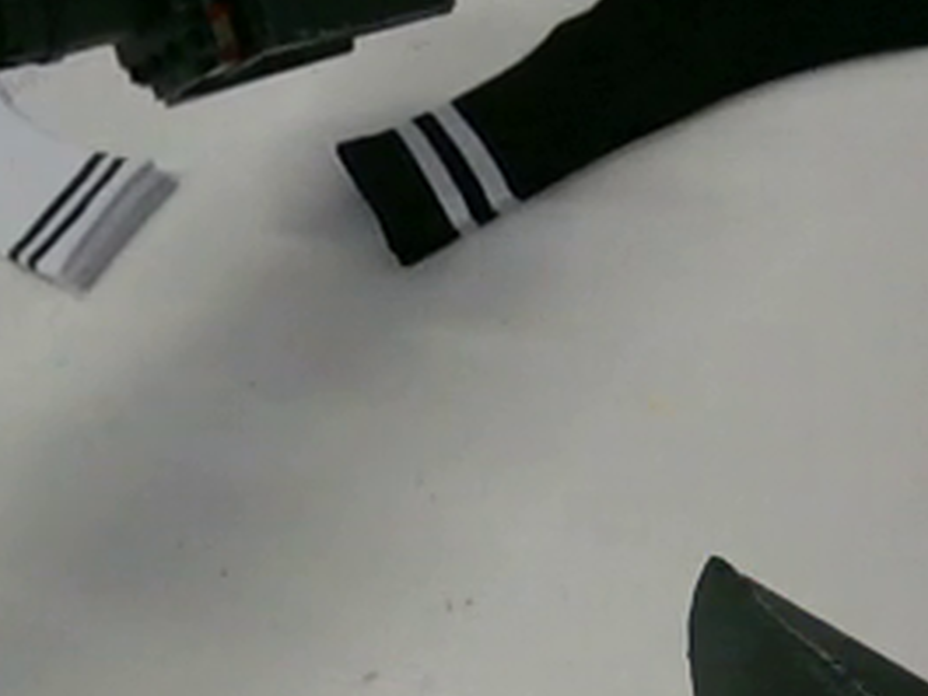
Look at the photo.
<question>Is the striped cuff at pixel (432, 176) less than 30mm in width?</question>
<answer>No.</answer>
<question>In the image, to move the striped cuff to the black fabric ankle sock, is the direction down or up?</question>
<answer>up</answer>
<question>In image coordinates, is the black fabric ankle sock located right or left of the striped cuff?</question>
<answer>right</answer>
